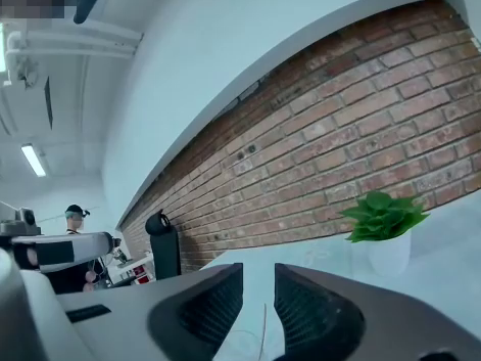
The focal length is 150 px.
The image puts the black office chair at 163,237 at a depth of 99.1 centimetres.
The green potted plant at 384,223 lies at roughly 21.5 centimetres from the camera.
